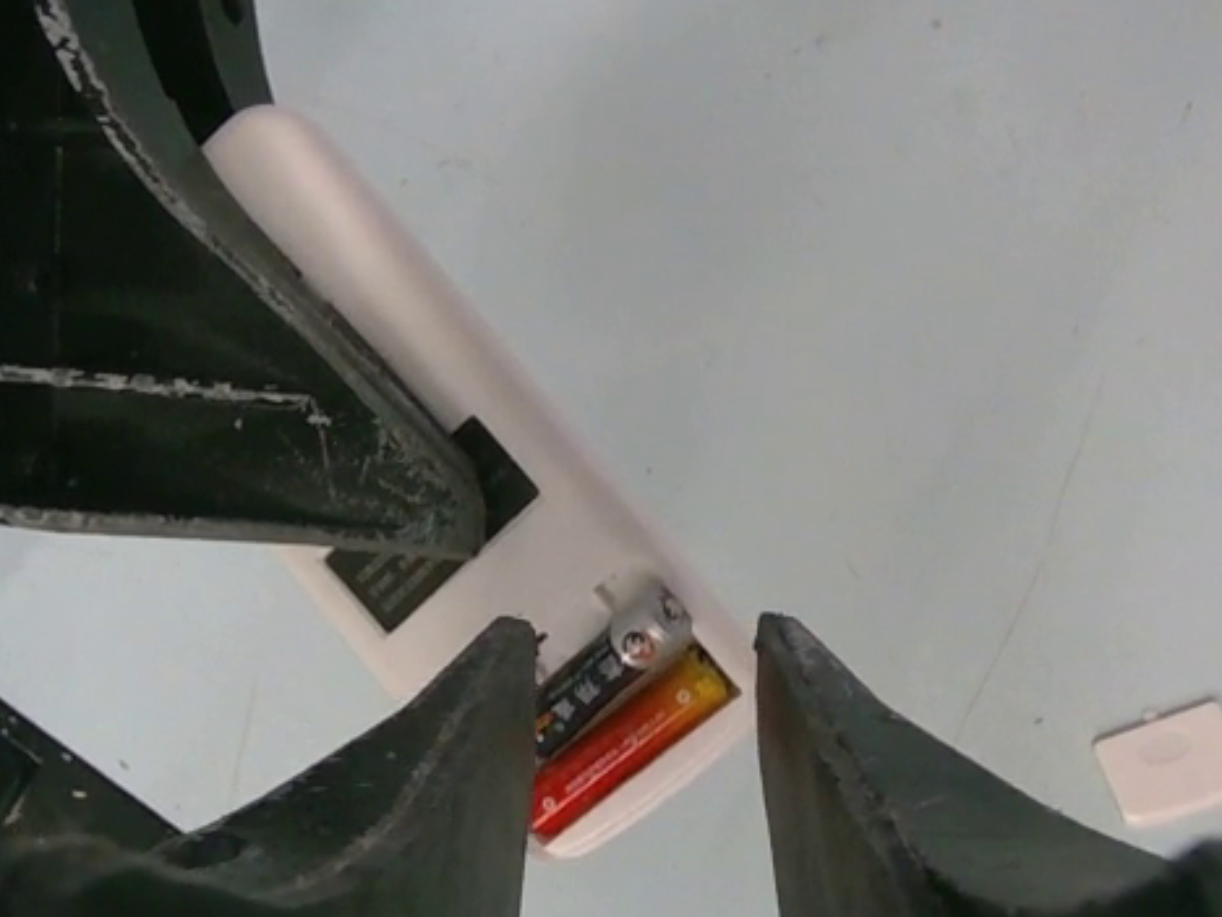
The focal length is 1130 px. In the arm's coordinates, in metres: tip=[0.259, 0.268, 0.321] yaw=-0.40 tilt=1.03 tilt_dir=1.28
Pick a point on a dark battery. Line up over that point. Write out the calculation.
Dark battery: at (643, 641)
Going straight down, the gripper lands at: (682, 636)
Error right in the picture ~ -0.006 m
Error up in the picture ~ 0.000 m
Picture right, in the arm's axes = (cos(yaw), sin(yaw)) = (cos(-0.40), sin(-0.40)) = (0.921, -0.389)
Picture up, in the arm's axes = (-sin(yaw), cos(yaw)) = (0.389, 0.921)
Move = error right * picture right + error up * picture up = -0.006 * (0.921, -0.389) + 0.000 * (0.389, 0.921) = (-0.006, 0.002) m
New position = tip + move = (0.259, 0.268) + (-0.006, 0.002) = (0.253, 0.270) m
Distance to move = sqrt((-0.006)**2 + 0.002**2) = 0.006 m
Lined up to begin with (within 0.02 m)? 0.006 < 0.02, so yes
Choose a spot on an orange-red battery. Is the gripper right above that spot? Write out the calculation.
Orange-red battery: at (690, 693)
Going straight down, the gripper lands at: (682, 636)
Error right in the picture ~ 0.001 m
Error up in the picture ~ -0.009 m
Picture right, in the arm's axes = (cos(yaw), sin(yaw)) = (cos(-0.40), sin(-0.40)) = (0.921, -0.389)
Picture up, in the arm's axes = (-sin(yaw), cos(yaw)) = (0.389, 0.921)
Move = error right * picture right + error up * picture up = 0.001 * (0.921, -0.389) + (-0.009) * (0.389, 0.921) = (-0.003, -0.009) m
New position = tip + move = (0.259, 0.268) + (-0.003, -0.009) = (0.256, 0.259) m
Distance to move = sqrt((-0.003)**2 + (-0.009)**2) = 0.009 m
Lined up (within 0.02 m)? 0.009 < 0.02, so yes
